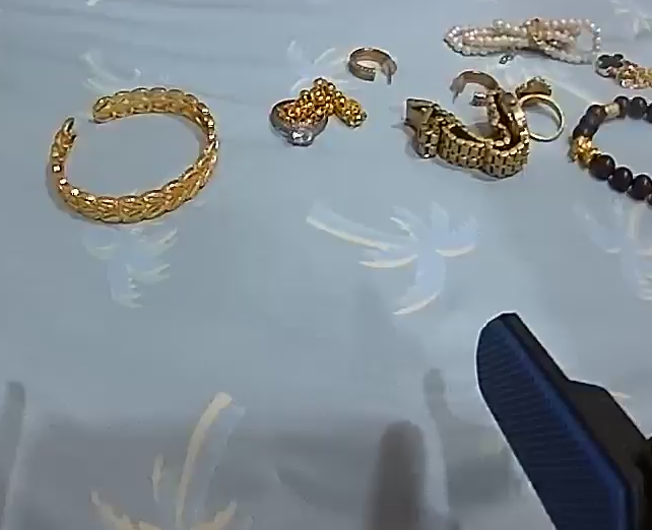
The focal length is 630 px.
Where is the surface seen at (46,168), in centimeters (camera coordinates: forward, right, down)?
(19.8, -9.6, -3.1)

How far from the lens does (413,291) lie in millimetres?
176

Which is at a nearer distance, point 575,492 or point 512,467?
point 575,492

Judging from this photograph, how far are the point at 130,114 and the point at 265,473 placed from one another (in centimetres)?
14.2

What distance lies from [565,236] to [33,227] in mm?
169

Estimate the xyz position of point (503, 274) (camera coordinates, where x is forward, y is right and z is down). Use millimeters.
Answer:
(181, 53, 4)

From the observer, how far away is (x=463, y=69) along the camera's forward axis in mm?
246

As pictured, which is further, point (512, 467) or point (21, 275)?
point (21, 275)

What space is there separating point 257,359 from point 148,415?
31 mm

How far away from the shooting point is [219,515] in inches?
5.32

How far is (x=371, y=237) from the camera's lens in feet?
0.618

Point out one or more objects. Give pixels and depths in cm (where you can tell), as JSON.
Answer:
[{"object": "pearl string", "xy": [521, 39]}, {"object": "ring", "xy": [314, 111]}, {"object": "gold watch", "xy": [467, 142], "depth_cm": 20.3}, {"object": "gold cuff bangle", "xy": [133, 157]}]

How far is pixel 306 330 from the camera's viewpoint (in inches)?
6.57

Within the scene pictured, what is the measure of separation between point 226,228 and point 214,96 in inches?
2.62

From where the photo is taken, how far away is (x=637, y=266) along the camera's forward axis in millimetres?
183

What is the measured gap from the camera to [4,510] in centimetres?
12.9

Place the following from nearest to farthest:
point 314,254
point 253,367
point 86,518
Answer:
1. point 86,518
2. point 253,367
3. point 314,254

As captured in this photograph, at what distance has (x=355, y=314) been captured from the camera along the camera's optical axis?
0.171 meters
